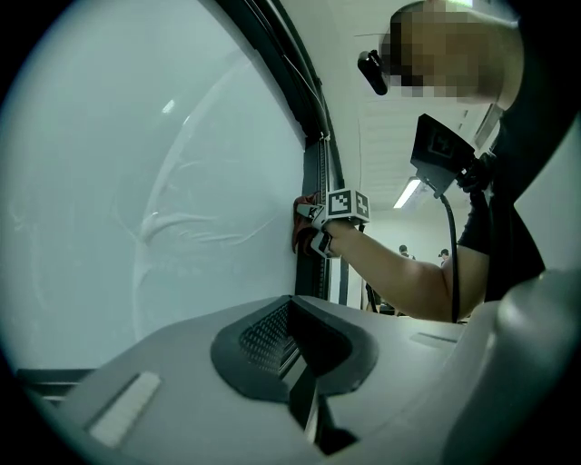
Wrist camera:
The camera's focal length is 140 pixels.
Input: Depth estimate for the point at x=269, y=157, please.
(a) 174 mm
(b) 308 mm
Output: b
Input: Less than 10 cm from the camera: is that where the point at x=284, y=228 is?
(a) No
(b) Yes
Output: a
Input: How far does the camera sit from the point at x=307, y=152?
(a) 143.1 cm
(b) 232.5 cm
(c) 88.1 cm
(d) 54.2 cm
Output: d
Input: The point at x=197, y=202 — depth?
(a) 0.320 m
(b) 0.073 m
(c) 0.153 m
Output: c
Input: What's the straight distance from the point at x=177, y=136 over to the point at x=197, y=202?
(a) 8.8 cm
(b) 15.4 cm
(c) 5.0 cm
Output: a
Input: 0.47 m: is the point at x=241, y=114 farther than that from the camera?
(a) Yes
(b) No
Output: b
